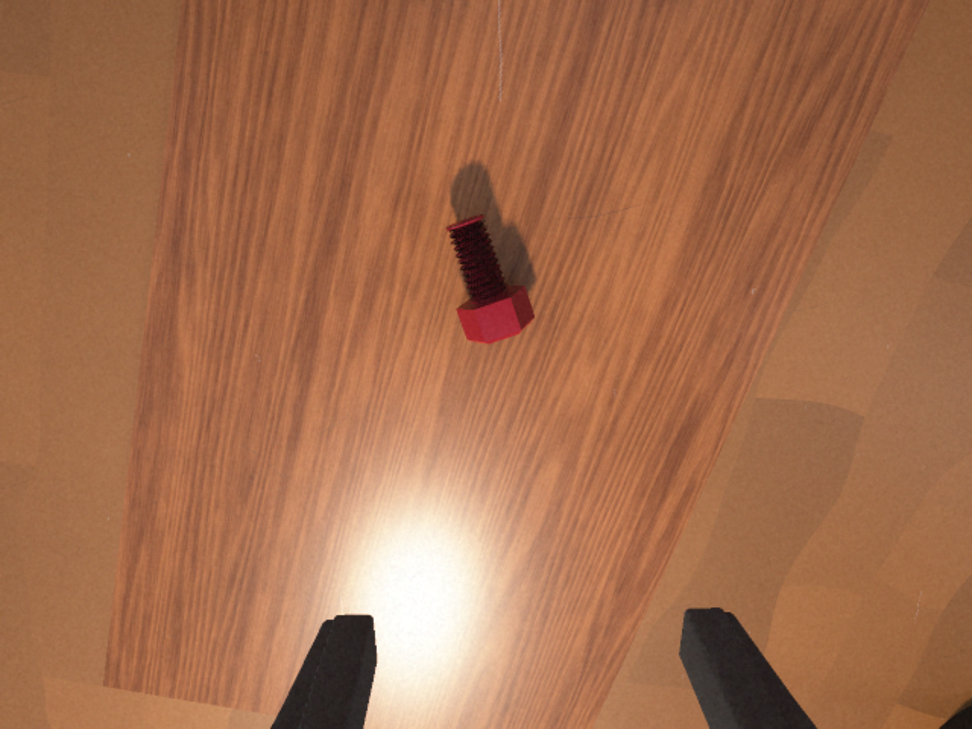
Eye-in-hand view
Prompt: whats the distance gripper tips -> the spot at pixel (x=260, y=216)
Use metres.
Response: 0.183m

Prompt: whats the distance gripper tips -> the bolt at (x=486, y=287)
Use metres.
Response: 0.131m

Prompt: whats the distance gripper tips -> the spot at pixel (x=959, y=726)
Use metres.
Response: 0.372m

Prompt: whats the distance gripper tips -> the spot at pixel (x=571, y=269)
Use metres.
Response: 0.155m

